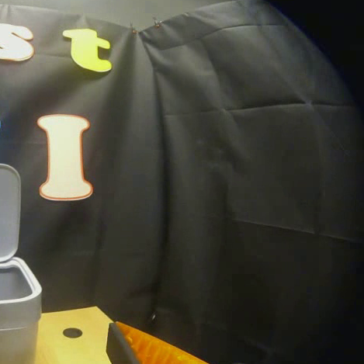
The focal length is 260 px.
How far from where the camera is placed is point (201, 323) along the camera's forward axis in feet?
2.42

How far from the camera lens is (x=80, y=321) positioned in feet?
1.90

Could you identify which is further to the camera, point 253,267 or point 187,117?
point 187,117

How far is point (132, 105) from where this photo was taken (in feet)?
2.79

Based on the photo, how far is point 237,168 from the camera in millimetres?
789

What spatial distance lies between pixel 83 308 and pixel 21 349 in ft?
1.81

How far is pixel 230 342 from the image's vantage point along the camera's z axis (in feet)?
2.24

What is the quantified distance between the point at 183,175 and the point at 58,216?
17.50 inches

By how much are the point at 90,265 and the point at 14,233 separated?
40.2 centimetres

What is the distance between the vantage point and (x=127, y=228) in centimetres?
78.2

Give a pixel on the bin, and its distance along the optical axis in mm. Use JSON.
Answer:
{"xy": [9, 361], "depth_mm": 170}

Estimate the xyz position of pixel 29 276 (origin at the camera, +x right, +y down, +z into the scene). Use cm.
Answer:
(-20.8, 15.4, 27.6)

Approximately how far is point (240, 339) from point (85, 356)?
1.721 feet

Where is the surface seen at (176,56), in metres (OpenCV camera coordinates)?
(0.054, -0.574, 0.919)

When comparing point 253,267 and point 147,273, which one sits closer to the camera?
point 253,267

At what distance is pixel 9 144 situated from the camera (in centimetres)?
52.9

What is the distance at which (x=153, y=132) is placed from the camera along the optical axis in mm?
886
